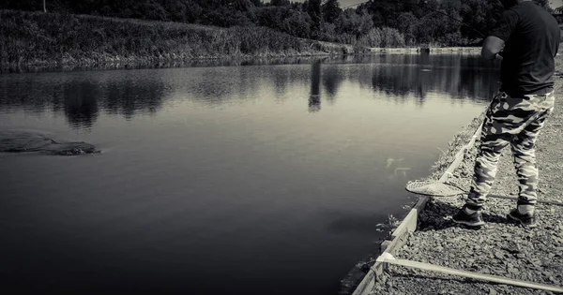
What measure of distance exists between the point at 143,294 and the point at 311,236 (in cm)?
206

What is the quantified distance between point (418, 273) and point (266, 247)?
5.78ft

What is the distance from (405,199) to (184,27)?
45.0 meters

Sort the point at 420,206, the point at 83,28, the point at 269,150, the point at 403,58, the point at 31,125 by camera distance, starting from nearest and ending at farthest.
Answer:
the point at 420,206 → the point at 269,150 → the point at 31,125 → the point at 83,28 → the point at 403,58

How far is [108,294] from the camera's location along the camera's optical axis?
15.9 ft

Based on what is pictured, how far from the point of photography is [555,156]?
918 centimetres

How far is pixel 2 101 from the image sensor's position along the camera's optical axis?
15.9 m

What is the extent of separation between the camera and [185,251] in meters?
5.72

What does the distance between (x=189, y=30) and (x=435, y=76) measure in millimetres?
23826

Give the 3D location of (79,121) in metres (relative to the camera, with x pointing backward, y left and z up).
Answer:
(-13.17, 4.85, 0.63)

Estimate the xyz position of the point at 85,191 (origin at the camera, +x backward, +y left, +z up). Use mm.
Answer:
(-7648, 2727, -615)

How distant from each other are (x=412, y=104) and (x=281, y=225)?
12.5 metres

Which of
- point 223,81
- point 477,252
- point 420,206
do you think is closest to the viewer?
point 477,252

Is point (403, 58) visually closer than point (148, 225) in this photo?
No

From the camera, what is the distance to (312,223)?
6.57 m

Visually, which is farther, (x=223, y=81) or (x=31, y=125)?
(x=223, y=81)

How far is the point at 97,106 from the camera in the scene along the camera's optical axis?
51.8 feet

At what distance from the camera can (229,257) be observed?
221 inches

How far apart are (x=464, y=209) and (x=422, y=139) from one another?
6.42 metres

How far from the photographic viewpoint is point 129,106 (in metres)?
15.9

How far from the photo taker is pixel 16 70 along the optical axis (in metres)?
26.8

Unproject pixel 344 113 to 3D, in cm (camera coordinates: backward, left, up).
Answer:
(-1545, -178, 95)

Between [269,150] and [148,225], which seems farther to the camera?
[269,150]
